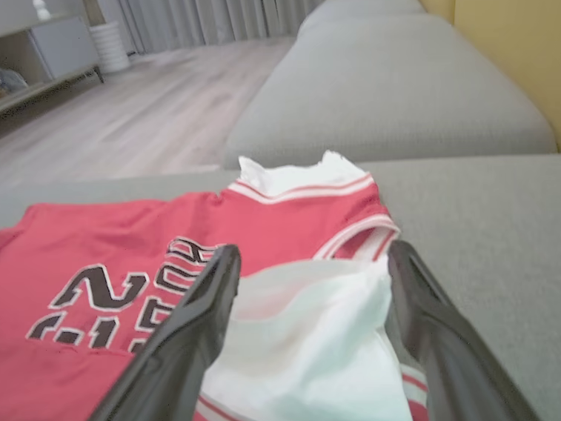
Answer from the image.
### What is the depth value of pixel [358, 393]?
Estimated at 17.3 cm.

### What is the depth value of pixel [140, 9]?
Estimated at 364.6 cm.

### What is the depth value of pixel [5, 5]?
Estimated at 252.8 cm.

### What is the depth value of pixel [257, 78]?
Estimated at 233.8 cm.

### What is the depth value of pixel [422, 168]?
Estimated at 39.4 cm.

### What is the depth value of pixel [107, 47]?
Estimated at 307.6 cm.

